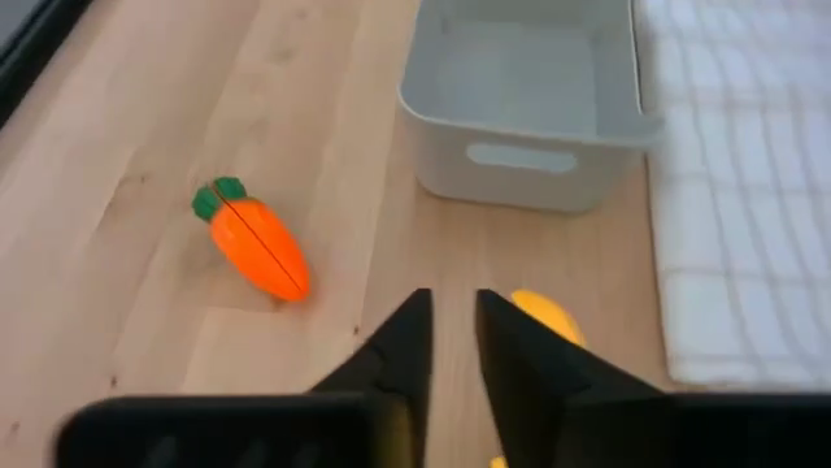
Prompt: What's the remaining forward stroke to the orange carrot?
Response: Roughly 12.4 cm.

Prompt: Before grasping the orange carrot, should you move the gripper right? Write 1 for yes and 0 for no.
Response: 0

